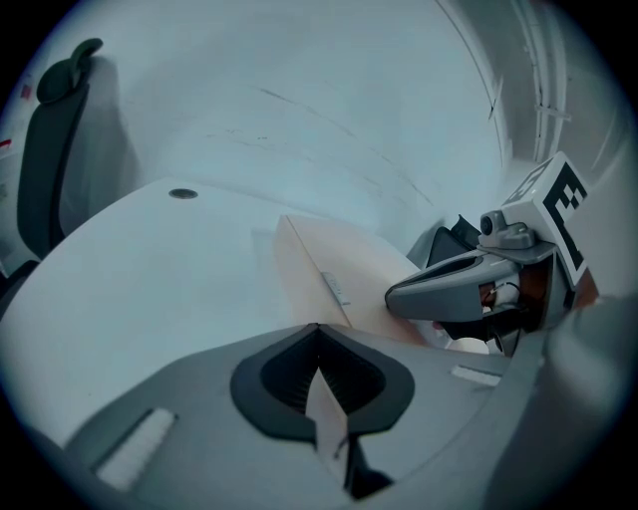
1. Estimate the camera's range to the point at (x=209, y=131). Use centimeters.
Approx. 29.4cm.
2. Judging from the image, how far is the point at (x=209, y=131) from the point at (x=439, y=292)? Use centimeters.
Approx. 56.3cm.
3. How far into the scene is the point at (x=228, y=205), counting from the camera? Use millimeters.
Approx. 324mm.
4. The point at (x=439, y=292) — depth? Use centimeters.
Approx. 8.6cm.
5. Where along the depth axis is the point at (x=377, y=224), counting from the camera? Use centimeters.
Approx. 70.8cm.
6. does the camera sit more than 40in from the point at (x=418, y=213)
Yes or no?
No.
